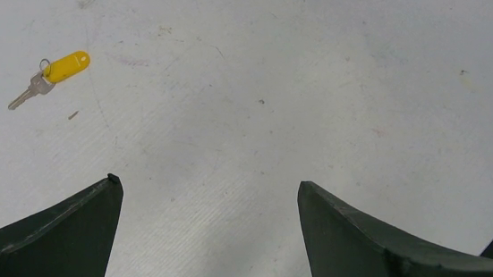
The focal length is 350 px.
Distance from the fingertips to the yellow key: 277 mm.
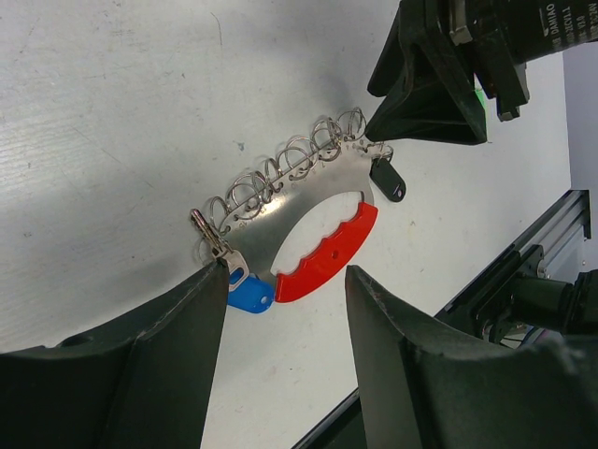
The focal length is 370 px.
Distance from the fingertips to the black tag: 192 mm.
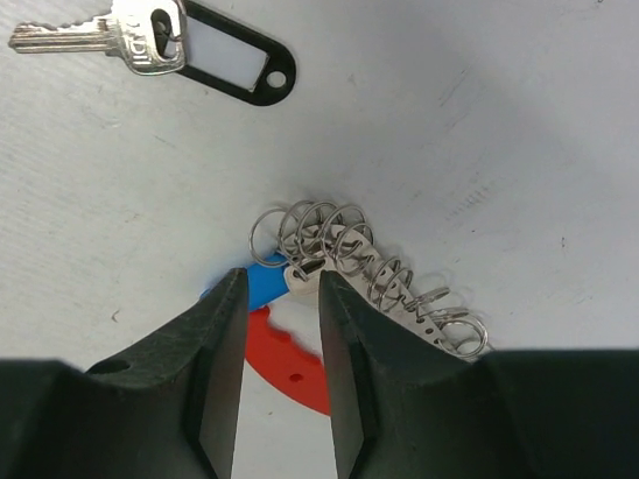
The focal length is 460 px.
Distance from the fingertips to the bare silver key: 90 mm.
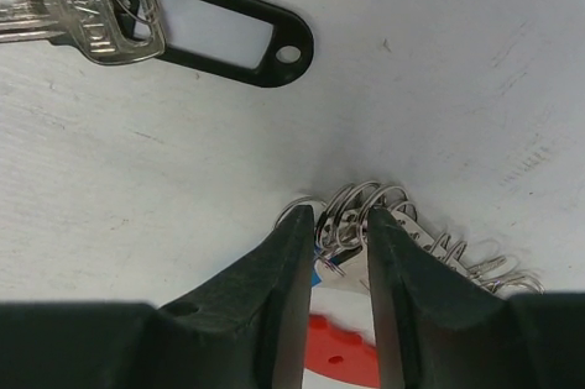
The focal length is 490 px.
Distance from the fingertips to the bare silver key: 87 mm.
